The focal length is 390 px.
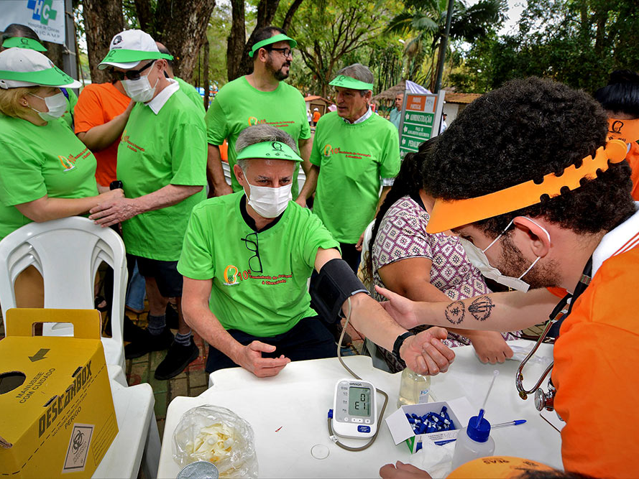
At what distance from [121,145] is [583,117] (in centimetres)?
272

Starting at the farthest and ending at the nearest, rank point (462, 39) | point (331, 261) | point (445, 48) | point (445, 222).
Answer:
point (462, 39) > point (445, 48) > point (331, 261) > point (445, 222)

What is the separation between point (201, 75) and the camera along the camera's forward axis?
29.5 meters

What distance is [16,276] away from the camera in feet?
6.90

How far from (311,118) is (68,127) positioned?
53.3 ft

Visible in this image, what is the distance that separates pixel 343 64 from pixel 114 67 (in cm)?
2453

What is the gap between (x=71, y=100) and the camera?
3838 millimetres

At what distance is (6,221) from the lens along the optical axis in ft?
7.42

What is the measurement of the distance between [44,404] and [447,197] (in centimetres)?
120

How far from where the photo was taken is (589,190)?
2.97ft

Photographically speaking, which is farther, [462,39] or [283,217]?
[462,39]

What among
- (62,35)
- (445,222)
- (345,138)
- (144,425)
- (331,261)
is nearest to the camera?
(445,222)

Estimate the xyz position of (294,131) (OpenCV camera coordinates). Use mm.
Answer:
(-216, -946, 3395)

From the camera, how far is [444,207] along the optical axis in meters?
1.05

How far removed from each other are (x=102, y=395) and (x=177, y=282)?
1609mm

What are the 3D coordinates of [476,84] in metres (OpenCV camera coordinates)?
(7.69, -7.60, 18.91)

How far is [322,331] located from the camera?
6.86ft

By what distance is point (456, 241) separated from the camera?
199cm

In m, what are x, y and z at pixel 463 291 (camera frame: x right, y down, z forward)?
(0.76, 0.27, 2.02)

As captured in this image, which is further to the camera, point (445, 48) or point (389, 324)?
point (445, 48)

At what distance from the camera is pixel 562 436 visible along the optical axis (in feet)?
2.44

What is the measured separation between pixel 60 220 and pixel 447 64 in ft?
108

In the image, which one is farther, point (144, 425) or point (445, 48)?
point (445, 48)
